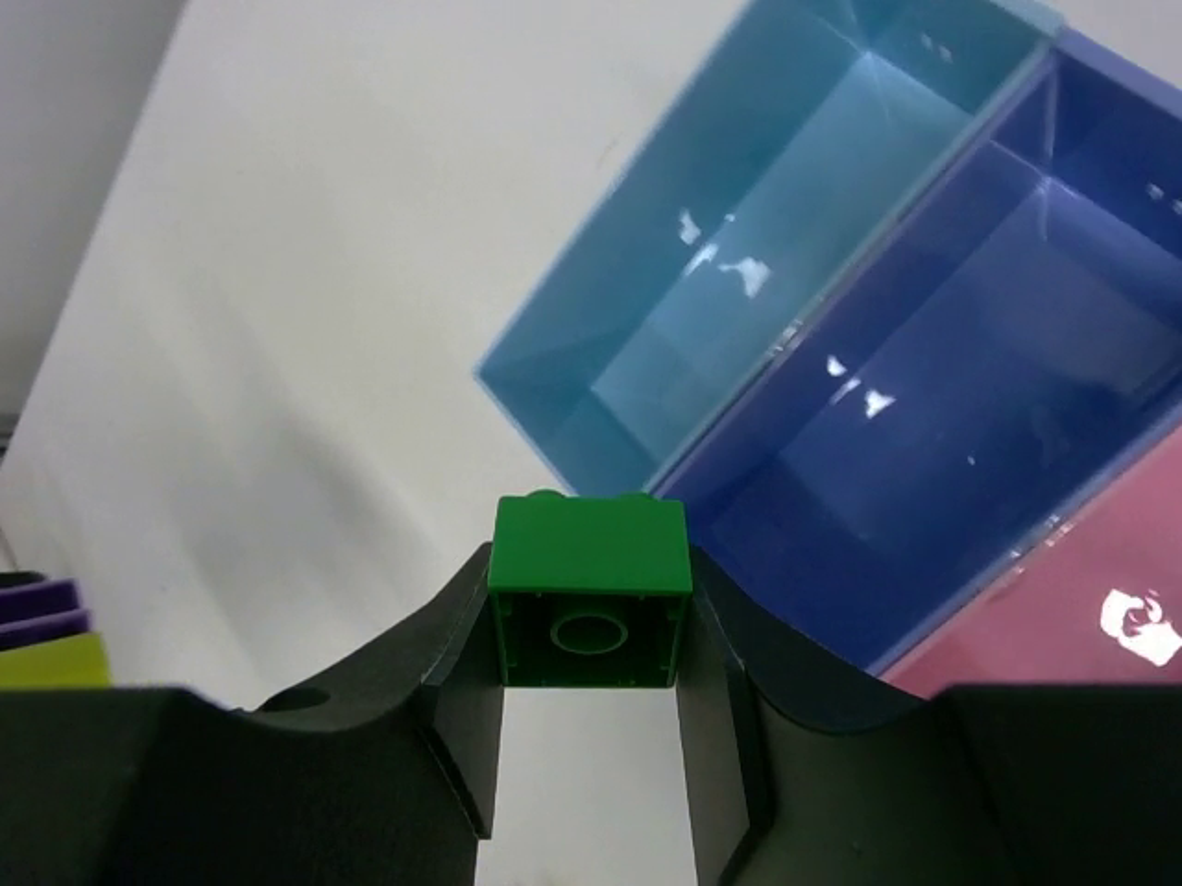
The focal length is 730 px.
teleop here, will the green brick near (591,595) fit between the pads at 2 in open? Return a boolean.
True
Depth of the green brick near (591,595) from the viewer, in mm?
Depth: 119 mm.
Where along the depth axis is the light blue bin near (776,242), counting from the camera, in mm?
Estimated at 262 mm.
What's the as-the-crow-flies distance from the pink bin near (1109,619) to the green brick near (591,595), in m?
~0.178 m
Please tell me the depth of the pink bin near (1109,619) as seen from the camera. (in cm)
21.1 cm.
